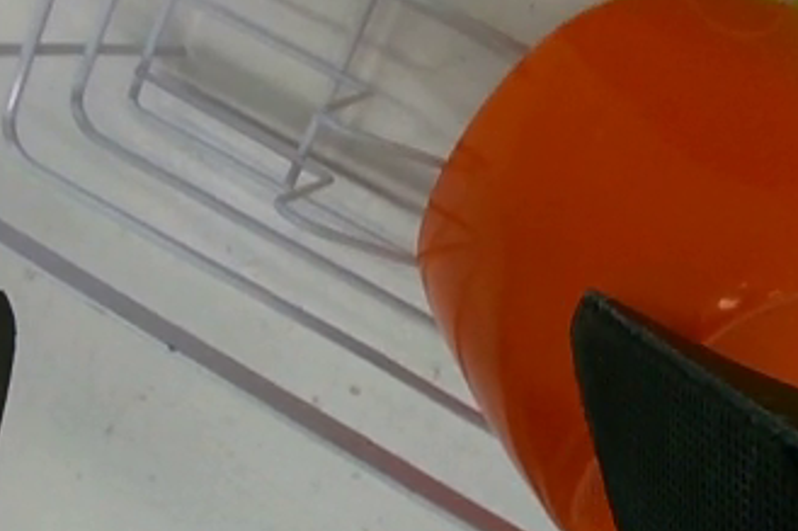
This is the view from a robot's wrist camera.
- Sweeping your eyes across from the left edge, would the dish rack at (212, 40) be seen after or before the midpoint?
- before
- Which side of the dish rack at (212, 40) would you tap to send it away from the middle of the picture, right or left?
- right
